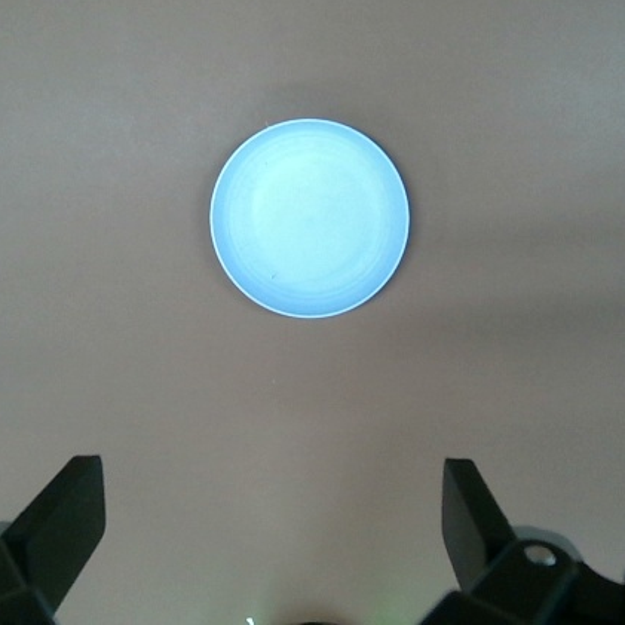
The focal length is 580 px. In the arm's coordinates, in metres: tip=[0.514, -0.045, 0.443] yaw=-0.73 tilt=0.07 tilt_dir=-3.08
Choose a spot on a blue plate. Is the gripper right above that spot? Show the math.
Blue plate: at (309, 216)
Spot straight below the gripper: (321, 274)
Gap right in the image ≈ -0.011 m
Gap up in the image ≈ 0.062 m
Image right, in the arm's axes = (cos(yaw), sin(yaw)) = (cos(-0.73), sin(-0.73)) = (0.745, -0.667)
Image up, in the arm's axes = (-sin(yaw), cos(yaw)) = (0.667, 0.745)
Move = gap right × image right + gap up × image up = -0.011 × (0.745, -0.667) + 0.062 × (0.667, 0.745) = (0.033, 0.054) m
Target = tip + move = (0.514, -0.045) + (0.033, 0.054) = (0.547, 0.009) m
Distance to move = √(0.033² + 0.054²) = 0.063 m
Lined up (within 0.02 m)? 0.063 ≥ 0.02, so no
